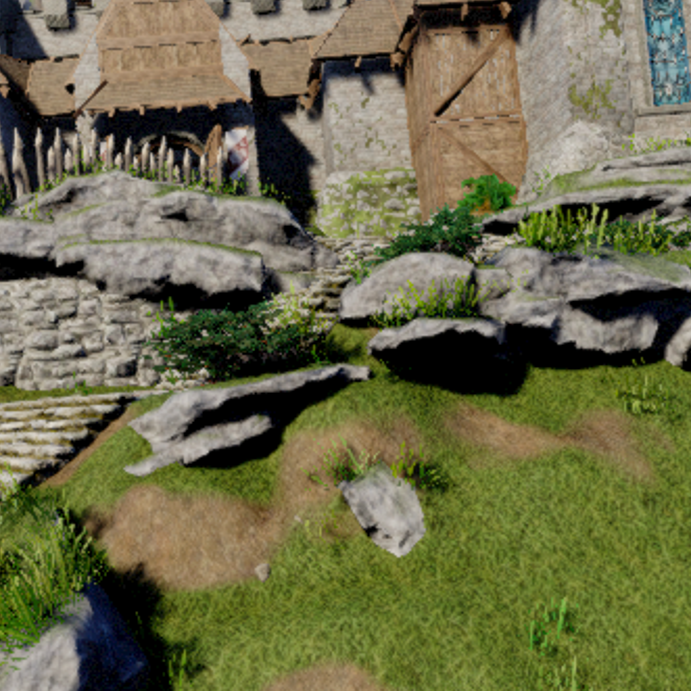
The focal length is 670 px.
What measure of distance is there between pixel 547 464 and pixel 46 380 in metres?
11.0

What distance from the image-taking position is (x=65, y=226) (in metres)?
15.7

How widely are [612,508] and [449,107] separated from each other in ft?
54.1

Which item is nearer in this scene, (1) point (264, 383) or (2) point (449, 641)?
(2) point (449, 641)

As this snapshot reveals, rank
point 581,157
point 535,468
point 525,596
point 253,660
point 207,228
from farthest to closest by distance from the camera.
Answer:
point 581,157, point 207,228, point 535,468, point 525,596, point 253,660

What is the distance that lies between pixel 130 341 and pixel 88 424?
18.0 ft

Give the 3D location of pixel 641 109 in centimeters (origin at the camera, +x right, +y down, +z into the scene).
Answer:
(811, -653, 1958)

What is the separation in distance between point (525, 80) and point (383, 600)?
19440 mm

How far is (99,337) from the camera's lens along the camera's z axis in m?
15.2

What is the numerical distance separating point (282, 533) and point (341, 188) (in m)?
17.5

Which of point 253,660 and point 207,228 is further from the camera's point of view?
point 207,228

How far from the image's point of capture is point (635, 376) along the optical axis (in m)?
11.2

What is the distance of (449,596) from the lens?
25.6 ft

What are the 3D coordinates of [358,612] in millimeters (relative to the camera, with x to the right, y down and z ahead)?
(106, 3000, 7484)

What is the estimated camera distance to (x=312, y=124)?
27533 millimetres

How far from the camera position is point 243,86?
24398 millimetres

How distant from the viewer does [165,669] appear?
23.2 feet

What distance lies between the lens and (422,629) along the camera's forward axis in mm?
7392

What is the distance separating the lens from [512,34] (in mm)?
22496

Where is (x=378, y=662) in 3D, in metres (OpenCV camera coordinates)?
(0.32, 3.36, 7.07)

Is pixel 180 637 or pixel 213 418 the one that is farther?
pixel 213 418

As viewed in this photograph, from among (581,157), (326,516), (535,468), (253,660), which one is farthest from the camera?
(581,157)

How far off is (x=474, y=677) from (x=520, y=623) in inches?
36.4
